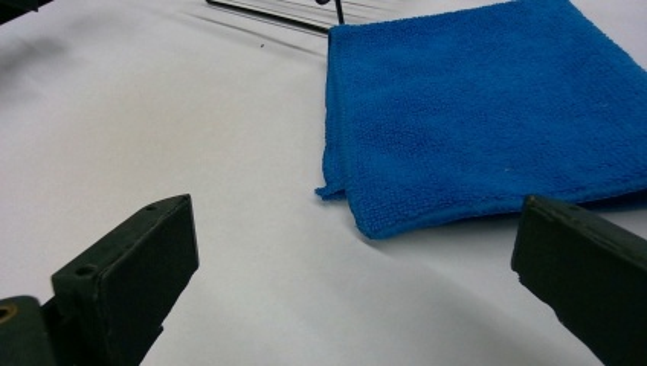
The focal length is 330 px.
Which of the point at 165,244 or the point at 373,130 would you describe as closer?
the point at 165,244

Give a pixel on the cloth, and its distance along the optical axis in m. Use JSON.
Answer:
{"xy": [479, 115], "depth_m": 0.170}

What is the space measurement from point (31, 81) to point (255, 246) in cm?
34.2

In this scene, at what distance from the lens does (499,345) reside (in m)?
0.12

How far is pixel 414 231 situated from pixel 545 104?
94 mm

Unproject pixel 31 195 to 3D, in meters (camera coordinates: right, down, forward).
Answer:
(-0.196, 0.009, 0.221)

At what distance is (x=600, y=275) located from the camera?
0.07 meters

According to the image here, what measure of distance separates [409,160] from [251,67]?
0.17 m

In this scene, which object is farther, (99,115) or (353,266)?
(99,115)

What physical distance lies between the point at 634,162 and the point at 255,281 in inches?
6.62

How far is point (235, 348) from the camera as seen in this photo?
134mm

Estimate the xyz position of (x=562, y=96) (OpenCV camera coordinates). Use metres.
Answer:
(0.120, -0.043, 0.165)

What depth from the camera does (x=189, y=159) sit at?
21.2 cm

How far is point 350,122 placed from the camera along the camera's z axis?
183mm

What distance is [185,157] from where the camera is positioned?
0.21 meters

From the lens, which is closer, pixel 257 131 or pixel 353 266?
pixel 353 266

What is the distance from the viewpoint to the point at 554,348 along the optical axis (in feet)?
0.37

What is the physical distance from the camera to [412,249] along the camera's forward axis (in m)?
0.14
